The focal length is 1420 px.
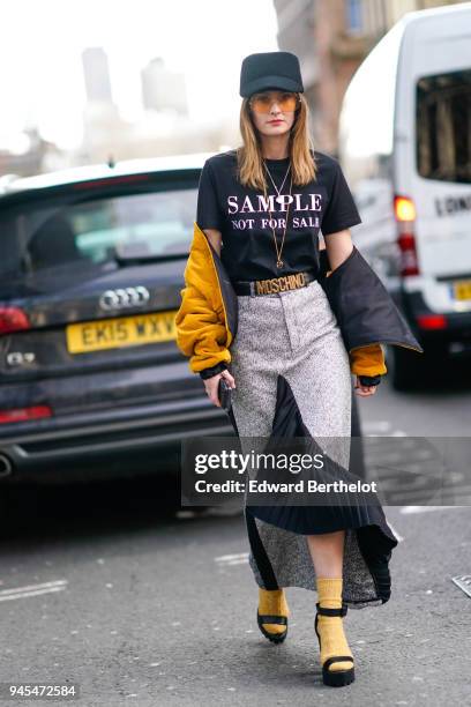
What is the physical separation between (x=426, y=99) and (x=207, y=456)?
18.8ft

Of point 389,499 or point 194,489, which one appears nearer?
point 194,489

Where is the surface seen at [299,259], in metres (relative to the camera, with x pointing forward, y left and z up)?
(4.42, -0.20, 0.29)

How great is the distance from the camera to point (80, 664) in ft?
15.5

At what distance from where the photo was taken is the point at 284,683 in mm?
4297

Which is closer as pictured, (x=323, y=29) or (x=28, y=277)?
(x=28, y=277)

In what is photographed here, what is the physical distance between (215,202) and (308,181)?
0.97ft

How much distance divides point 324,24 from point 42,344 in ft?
164

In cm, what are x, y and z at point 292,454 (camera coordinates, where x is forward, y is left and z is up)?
(432, -17, -31)

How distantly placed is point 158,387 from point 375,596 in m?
2.34

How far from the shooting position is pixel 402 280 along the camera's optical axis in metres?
10.7

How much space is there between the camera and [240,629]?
4.99 m

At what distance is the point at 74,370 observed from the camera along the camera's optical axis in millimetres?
6449

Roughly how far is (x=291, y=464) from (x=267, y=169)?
0.92m

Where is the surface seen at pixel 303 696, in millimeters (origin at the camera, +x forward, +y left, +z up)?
(4148, -197, -998)

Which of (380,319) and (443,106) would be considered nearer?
(380,319)

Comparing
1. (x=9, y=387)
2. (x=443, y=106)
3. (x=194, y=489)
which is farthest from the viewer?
(x=443, y=106)

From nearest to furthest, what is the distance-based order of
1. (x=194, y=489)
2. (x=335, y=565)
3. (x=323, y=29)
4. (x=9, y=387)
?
(x=335, y=565), (x=194, y=489), (x=9, y=387), (x=323, y=29)

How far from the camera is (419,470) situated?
779 cm

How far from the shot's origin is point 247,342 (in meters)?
4.44

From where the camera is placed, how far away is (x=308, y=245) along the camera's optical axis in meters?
4.43

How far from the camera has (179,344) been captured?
4477mm

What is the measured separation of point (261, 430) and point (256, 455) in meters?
0.08
